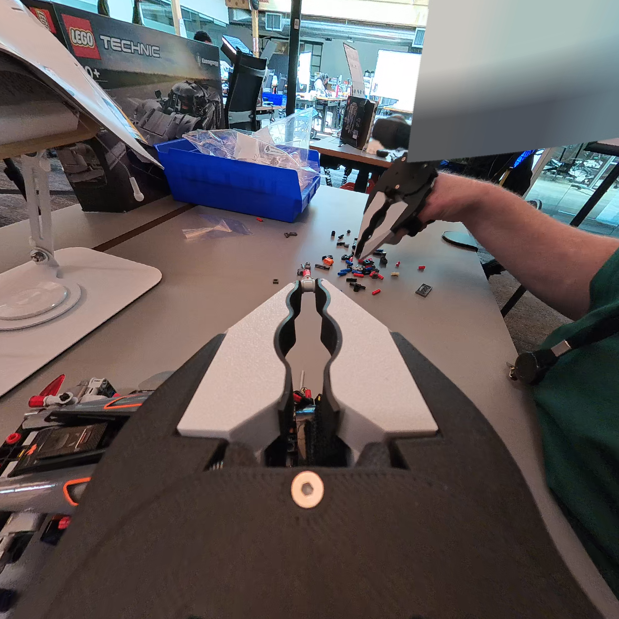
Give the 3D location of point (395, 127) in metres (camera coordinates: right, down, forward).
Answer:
(0.099, -0.210, 0.300)

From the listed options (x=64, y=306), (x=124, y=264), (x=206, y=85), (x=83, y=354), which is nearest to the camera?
(x=83, y=354)

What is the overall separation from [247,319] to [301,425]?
8.9 centimetres

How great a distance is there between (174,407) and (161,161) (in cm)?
58.6

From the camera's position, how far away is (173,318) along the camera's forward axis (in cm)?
29.9

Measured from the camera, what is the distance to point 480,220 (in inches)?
15.37

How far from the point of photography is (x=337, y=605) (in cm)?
3.7

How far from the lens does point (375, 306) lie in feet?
1.18

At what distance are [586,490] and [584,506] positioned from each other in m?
0.01

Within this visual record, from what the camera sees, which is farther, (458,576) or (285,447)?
(285,447)

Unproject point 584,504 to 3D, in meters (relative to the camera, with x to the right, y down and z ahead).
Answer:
(0.198, 0.140, 0.186)

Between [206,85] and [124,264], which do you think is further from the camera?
[206,85]

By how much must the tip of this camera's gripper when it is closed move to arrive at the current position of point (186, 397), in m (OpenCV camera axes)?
(-0.034, 0.040, -0.081)

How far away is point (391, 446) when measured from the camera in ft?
0.20

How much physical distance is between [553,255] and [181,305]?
1.627 feet

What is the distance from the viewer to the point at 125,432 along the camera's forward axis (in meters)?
0.06

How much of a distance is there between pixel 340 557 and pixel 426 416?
0.123 feet

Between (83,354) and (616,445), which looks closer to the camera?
(616,445)

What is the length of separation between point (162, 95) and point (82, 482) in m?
0.63

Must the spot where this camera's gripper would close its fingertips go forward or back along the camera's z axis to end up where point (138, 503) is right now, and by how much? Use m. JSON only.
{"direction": "back", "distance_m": 0.101}

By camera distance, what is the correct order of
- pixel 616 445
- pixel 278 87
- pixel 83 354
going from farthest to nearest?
pixel 278 87 → pixel 83 354 → pixel 616 445

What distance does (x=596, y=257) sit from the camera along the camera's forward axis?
33.0 cm

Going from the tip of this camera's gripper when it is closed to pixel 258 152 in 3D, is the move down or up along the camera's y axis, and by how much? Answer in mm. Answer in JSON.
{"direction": "up", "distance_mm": 272}

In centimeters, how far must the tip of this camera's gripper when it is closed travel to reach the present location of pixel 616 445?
24.0

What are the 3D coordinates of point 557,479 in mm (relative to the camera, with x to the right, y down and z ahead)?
(197, 135, 206)

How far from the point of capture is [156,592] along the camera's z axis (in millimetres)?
38

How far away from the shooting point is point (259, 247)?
1.467 ft
